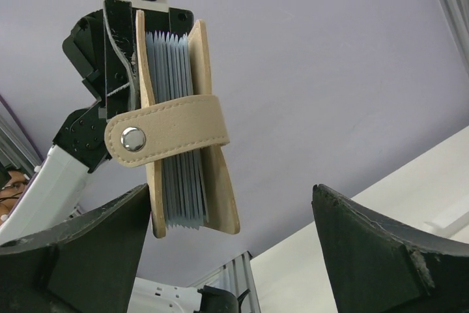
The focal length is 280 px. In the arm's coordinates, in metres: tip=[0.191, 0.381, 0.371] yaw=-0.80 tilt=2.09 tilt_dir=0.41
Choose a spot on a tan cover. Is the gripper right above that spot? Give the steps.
Tan cover: pixel (182, 125)
Where the gripper would land: (230, 189)
Error right in the picture ≈ 0.004 m
Error up in the picture ≈ -0.029 m, after correcting for the viewing angle (in raw pixels, the point is above the landing spot)
Picture right, in the arm's axes = (cos(yaw), sin(yaw)) = (cos(-0.80), sin(-0.80)) = (0.697, -0.717)
Picture up, in the arm's axes = (-sin(yaw), cos(yaw)) = (0.717, 0.697)
Move = error right * picture right + error up * picture up = 0.004 * (0.697, -0.717) + (-0.029) * (0.717, 0.697) = (-0.018, -0.023) m
New position = tip + move = (0.191, 0.381) + (-0.018, -0.023) = (0.173, 0.358) m
Distance to move = sqrt((-0.018)^2 + (-0.023)^2) = 0.029 m
Lined up (within 0.02 m)? 0.029 >= 0.02, so no
